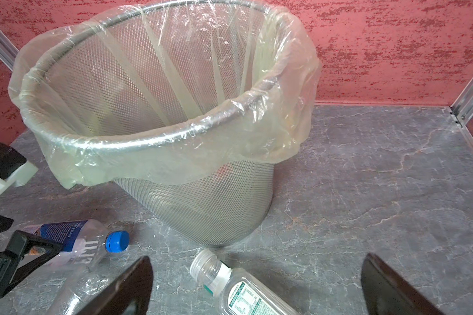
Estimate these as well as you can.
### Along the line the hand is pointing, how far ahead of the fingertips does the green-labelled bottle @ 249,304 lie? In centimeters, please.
9.5 centimeters from the fingertips.

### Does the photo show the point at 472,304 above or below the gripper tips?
The point at 472,304 appears below the gripper tips in the photo.

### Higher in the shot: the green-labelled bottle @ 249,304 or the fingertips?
The fingertips are higher in the shot.

